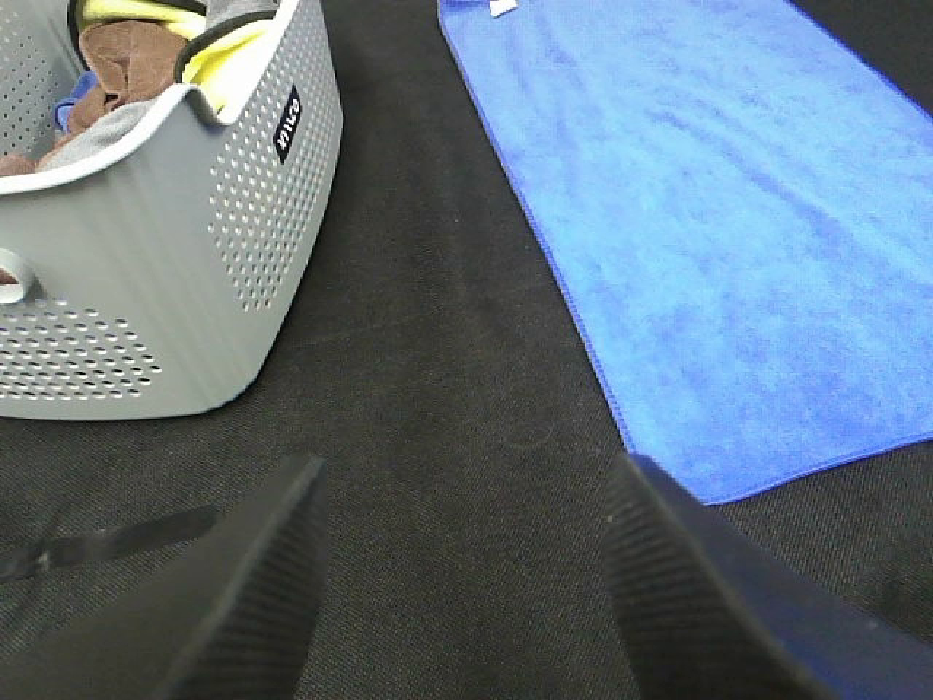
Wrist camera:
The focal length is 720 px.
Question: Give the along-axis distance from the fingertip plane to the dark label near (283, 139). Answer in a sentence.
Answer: Along where the gripper points, the separation between its tips and the dark label near (283, 139) is 363 mm.

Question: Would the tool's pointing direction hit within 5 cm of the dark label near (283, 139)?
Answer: no

